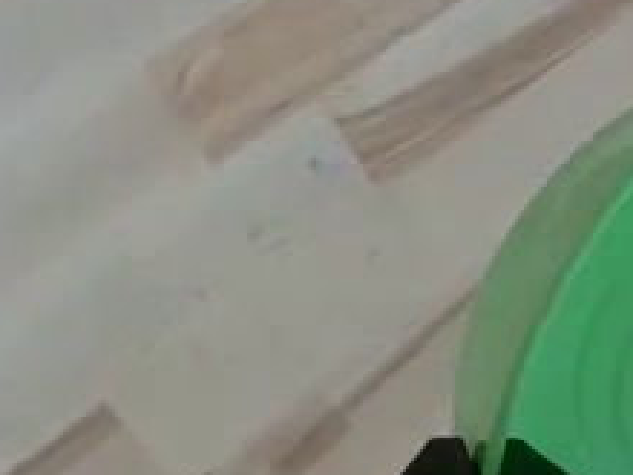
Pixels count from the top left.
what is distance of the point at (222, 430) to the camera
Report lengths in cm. 34.6 cm
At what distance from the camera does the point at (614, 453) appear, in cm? 14.0 cm
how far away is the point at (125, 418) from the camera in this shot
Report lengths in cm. 33.5 cm
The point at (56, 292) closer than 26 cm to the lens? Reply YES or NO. NO
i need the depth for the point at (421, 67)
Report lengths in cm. 38.0 cm
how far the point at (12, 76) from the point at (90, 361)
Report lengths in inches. 3.9 in
